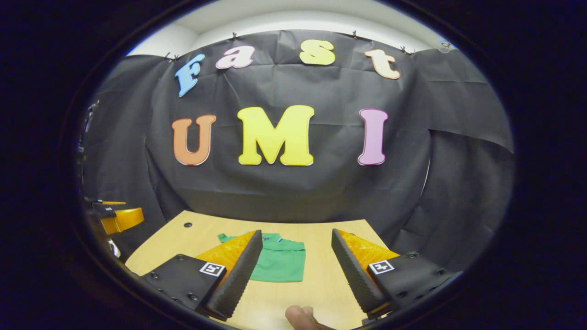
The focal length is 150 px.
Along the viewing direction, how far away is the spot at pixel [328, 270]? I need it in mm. about 396 millimetres
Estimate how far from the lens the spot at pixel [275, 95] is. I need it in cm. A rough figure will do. about 60 centimetres
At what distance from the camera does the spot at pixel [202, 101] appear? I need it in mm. about 591 millimetres
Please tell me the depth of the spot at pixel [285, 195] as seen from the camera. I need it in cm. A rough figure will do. about 69 centimetres
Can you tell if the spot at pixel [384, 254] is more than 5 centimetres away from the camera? yes
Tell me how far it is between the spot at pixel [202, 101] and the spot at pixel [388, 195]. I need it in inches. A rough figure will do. about 46 inches
